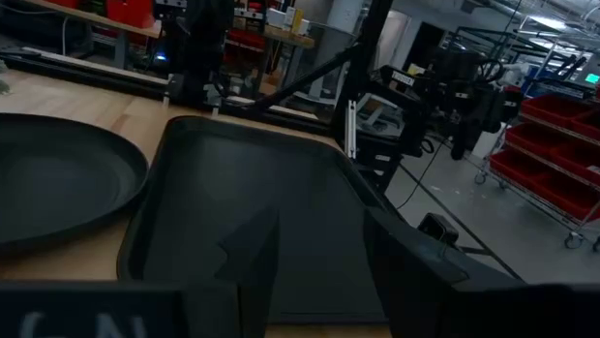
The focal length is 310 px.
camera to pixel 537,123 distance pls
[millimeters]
approximately 2664 mm
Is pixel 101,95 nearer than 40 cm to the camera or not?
no
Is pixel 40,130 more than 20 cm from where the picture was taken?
yes
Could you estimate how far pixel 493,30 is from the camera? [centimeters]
approximately 450.3 cm
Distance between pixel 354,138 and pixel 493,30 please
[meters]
approximately 4.993 m
